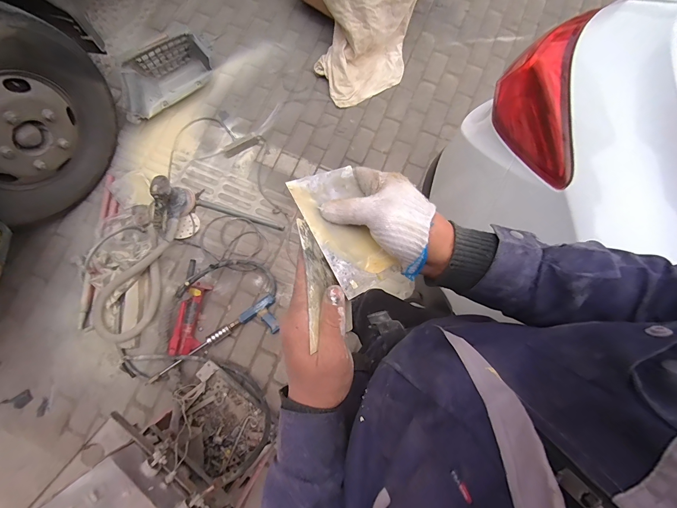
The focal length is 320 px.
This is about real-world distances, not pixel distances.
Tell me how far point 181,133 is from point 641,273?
5.849ft

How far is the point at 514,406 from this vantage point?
22.5cm

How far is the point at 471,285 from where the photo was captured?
1.098 ft

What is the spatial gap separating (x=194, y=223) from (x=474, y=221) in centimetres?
119.7

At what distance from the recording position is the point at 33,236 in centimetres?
142.3

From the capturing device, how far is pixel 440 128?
1.596 meters

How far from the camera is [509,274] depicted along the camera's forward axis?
32.0cm

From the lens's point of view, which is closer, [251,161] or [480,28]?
[251,161]

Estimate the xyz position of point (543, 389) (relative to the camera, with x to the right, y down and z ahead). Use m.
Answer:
(0.141, 0.093, 0.218)

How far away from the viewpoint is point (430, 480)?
0.224 meters

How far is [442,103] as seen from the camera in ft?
5.384

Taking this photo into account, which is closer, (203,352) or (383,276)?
(383,276)

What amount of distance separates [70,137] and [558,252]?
5.525 feet

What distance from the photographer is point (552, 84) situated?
20.30 inches

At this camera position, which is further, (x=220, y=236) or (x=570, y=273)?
(x=220, y=236)

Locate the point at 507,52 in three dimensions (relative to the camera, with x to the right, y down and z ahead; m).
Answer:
(0.888, -1.061, 1.676)

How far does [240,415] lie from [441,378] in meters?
1.181

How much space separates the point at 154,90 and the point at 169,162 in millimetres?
383

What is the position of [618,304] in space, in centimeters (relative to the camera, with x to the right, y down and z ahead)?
(27.2, 4.9, 30.8)

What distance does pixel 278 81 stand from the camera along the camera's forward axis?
1639mm

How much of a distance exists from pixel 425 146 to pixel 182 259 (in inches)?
50.33

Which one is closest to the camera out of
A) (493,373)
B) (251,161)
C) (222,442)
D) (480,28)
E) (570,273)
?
(493,373)

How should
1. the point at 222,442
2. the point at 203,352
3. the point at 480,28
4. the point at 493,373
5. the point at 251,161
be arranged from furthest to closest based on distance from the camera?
the point at 480,28 > the point at 251,161 > the point at 203,352 > the point at 222,442 > the point at 493,373
